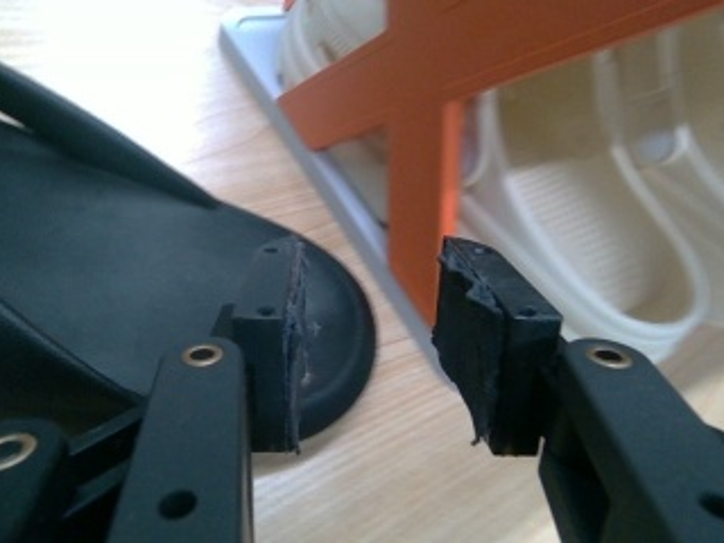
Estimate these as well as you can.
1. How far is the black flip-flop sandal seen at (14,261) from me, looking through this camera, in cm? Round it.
About 15cm.
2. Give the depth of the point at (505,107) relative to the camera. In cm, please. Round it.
About 23cm from the camera.
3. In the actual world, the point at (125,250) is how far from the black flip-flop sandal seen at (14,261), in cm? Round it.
Approximately 3cm.
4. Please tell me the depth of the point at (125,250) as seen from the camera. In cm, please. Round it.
16cm from the camera.
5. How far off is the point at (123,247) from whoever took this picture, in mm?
I'd estimate 162mm.
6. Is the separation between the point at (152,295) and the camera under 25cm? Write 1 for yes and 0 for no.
1
